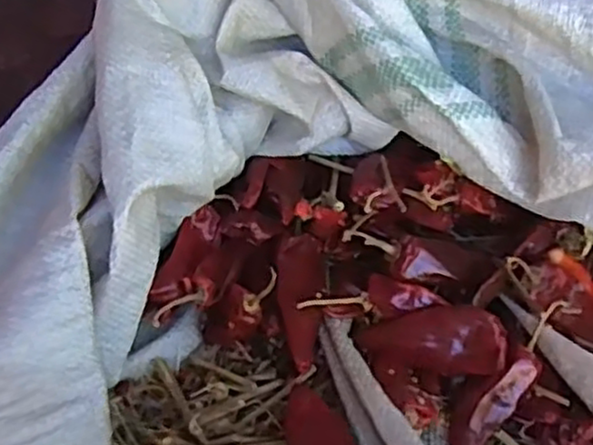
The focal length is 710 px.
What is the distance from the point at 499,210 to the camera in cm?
48.3

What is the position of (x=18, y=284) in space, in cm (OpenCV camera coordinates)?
(-13.9, 3.0, 36.2)

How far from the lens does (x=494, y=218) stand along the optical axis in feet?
1.586

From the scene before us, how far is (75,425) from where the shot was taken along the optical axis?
37.1 centimetres

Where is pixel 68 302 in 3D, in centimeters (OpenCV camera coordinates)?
(-11.5, 3.9, 36.5)

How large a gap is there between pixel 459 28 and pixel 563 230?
146 mm

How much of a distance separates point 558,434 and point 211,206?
0.788 feet

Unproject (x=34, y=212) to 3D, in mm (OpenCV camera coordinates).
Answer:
(-150, -7, 408)

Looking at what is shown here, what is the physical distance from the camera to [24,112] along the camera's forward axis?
0.394 meters

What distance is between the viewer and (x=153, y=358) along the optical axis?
438 mm

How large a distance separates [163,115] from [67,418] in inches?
6.28

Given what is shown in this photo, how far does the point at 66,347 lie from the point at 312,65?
0.220 meters

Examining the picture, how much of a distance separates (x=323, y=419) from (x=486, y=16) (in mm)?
262

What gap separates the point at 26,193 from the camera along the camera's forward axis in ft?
1.324

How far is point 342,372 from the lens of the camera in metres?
0.418

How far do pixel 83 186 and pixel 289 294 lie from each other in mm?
140

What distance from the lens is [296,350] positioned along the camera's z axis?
0.430m

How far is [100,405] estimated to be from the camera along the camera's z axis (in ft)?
1.257
